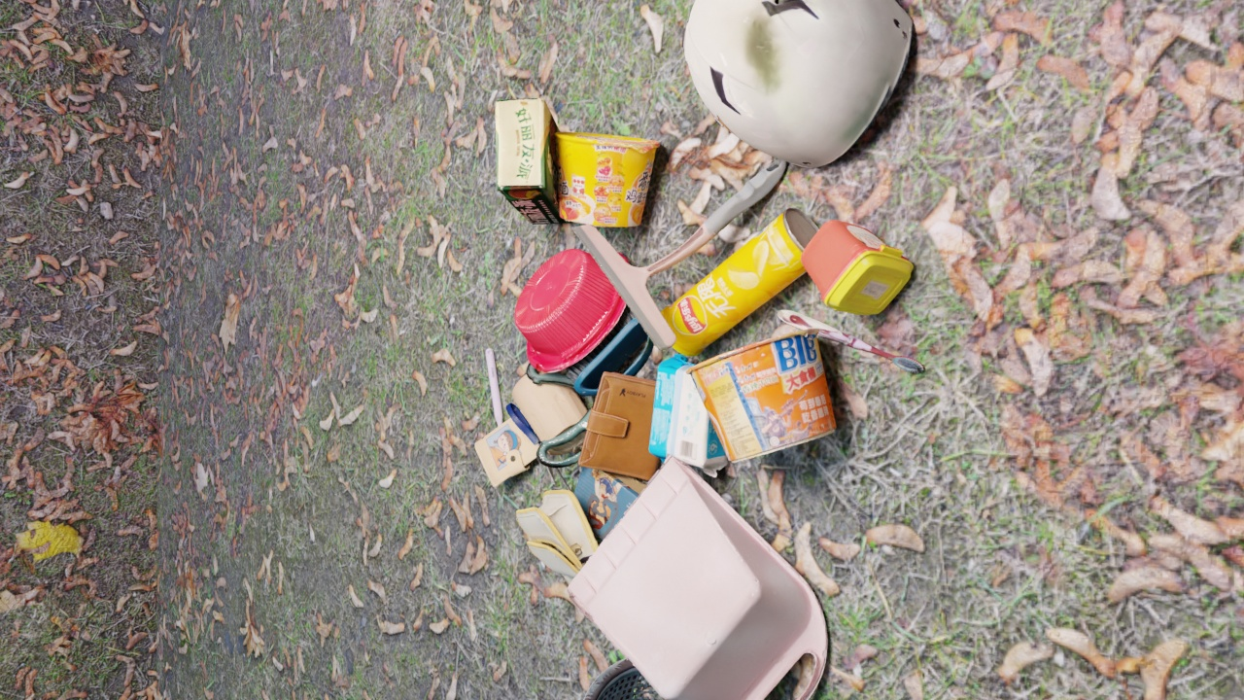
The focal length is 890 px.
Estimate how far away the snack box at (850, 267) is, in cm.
92.0
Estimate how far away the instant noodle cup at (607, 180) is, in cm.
116.5
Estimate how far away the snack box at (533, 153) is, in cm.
119.4
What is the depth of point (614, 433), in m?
1.128
